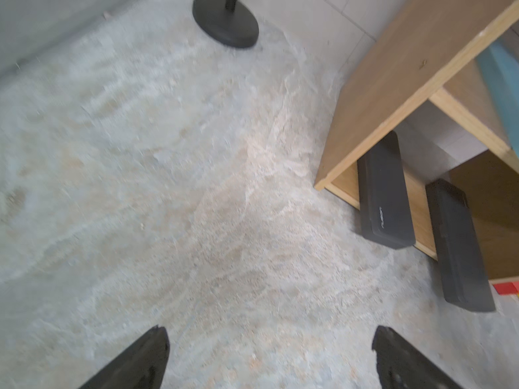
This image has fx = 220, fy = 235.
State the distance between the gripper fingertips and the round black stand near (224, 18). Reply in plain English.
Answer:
Something like 43 cm.
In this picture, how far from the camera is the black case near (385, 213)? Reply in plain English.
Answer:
The black case near (385, 213) sits about 29 cm away.
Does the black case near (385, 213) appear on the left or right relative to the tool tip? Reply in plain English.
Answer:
It's right for the black case near (385, 213).
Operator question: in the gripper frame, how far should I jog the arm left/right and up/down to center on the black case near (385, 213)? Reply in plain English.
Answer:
Aligning the claw with the black case near (385, 213) in the gripper frame takes 15 cm right and 5 cm down.
